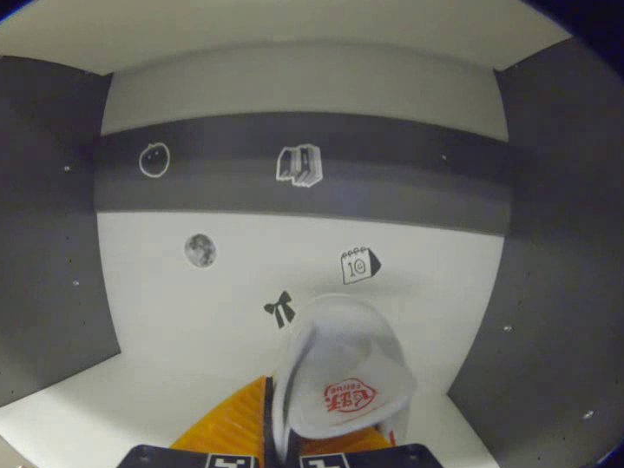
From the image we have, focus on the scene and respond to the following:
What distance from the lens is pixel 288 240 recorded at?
283mm

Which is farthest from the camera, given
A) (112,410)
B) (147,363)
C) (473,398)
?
(147,363)

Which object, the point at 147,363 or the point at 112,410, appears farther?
the point at 147,363

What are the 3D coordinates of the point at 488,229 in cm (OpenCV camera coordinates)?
(19.5, -1.3, 26.5)

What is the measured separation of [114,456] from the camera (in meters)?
0.115

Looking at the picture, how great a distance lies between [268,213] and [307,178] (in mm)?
56

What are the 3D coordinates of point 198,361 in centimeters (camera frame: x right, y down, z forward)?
(-15.0, 19.3, 31.4)

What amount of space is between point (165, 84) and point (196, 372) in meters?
0.440

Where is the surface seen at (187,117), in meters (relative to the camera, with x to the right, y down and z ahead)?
(-0.134, -0.156, 0.270)

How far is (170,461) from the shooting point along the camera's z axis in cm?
4.5

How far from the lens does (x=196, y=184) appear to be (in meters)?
0.280

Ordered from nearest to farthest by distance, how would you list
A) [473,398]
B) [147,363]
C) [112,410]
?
[112,410] < [473,398] < [147,363]

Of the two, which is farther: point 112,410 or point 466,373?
point 466,373

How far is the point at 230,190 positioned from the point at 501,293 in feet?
1.039

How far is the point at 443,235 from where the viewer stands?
0.271 metres

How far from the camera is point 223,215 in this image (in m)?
0.284

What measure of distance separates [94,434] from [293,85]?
1.486 ft

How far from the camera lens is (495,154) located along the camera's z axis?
25.2cm

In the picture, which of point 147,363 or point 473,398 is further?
point 147,363

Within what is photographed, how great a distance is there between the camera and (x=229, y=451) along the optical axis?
2.44 inches

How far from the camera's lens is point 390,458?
0.183 feet

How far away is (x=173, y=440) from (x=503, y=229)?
0.426 meters

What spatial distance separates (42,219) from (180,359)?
0.912 ft
